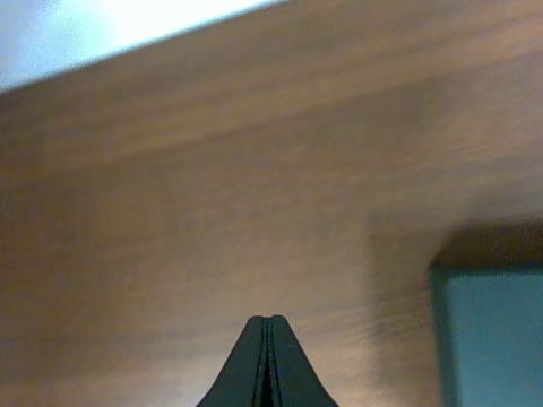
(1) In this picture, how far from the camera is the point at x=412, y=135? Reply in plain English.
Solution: Its depth is about 0.412 m.
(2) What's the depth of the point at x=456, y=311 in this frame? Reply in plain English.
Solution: I'd estimate 0.311 m.
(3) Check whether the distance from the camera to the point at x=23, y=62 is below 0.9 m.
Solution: yes
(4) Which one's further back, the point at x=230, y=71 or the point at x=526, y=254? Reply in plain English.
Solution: The farther one is the point at x=230, y=71.
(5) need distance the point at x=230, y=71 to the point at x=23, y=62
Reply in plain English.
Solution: Just about 0.288 m.
